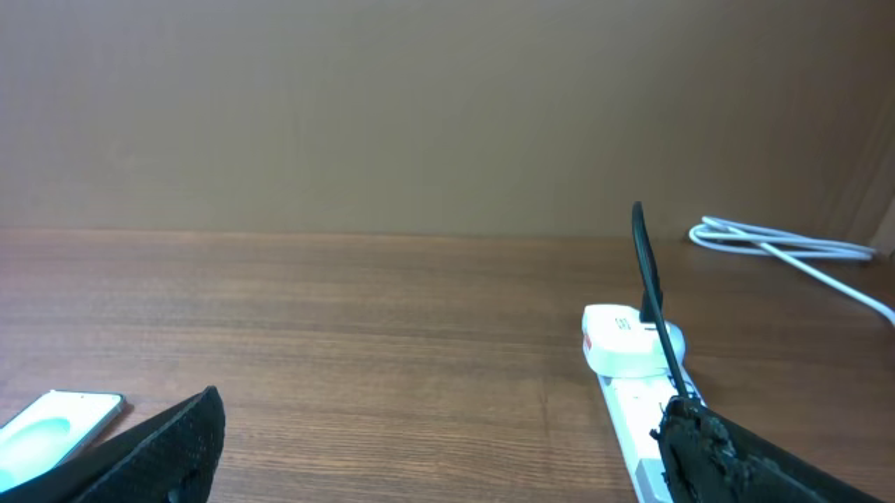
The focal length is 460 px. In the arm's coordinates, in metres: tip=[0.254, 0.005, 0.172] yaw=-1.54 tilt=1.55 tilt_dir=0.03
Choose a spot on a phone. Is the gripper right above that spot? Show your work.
Phone: at (53, 428)
Going straight down, the gripper lands: below the image
Offset right in the image: about -0.275 m
Offset up in the image: about 0.159 m
Image right, in the arm's axes = (cos(yaw), sin(yaw)) = (cos(-1.54), sin(-1.54)) = (0.031, -1.000)
Image up, in the arm's axes = (-sin(yaw), cos(yaw)) = (1.000, 0.031)
Move = offset right * image right + offset up * image up = -0.275 * (0.031, -1.000) + 0.159 * (1.000, 0.031) = (0.150, 0.280) m
Goal = tip + move = (0.254, 0.005) + (0.150, 0.280) = (0.404, 0.285) m
Length of the move = sqrt(0.150^2 + 0.280^2) = 0.318 m
Lined up (within 0.02 m)? 0.318 >= 0.02, so no
